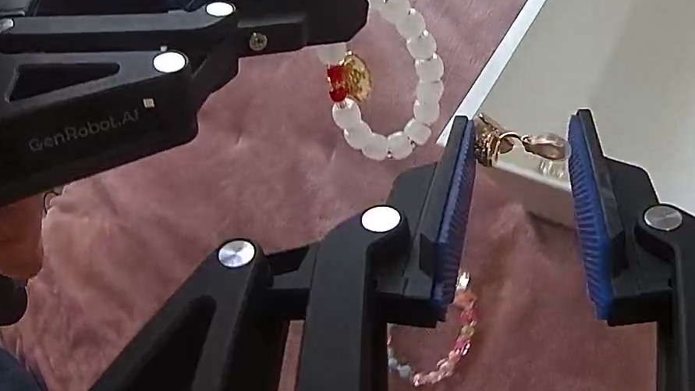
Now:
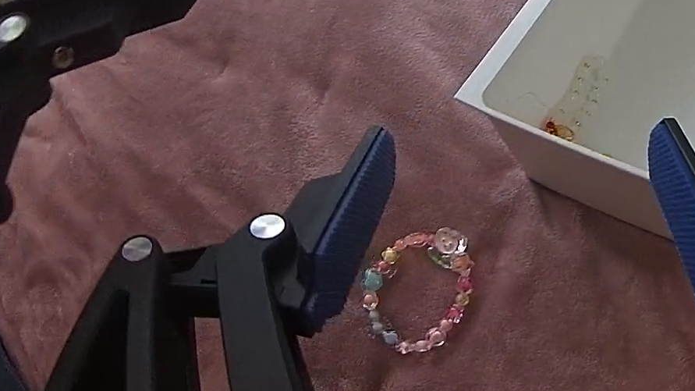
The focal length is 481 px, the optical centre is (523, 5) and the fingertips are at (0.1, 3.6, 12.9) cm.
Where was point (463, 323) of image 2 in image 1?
[470, 353]
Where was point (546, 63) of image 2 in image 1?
[530, 97]
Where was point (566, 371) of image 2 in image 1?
out of view
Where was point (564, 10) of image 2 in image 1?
[537, 46]
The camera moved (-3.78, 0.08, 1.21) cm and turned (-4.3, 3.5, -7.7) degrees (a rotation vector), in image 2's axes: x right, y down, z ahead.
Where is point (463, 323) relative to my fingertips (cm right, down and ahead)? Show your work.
In image 1: (470, 353)
Lens distortion: too large to triangulate
Depth by eye ≈ 23.2 cm
Right of the camera ≈ -3.4 cm
Down from the camera ≈ 18.4 cm
From the fingertips = (right, down, depth) − fingertips = (-3.4, 18.4, 23.2) − (0.1, 3.6, 12.9) = (-3.5, 14.8, 10.3) cm
Between the fingers? no
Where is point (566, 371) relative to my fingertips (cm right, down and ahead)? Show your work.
In image 1: out of view, so can't triangulate
Depth by eye ≈ 20.8 cm
Right of the camera ≈ 2.4 cm
Down from the camera ≈ 20.2 cm
From the fingertips = (right, down, depth) − fingertips = (2.4, 20.2, 20.8) − (0.1, 3.6, 12.9) = (2.3, 16.6, 7.9) cm
Between the fingers? no
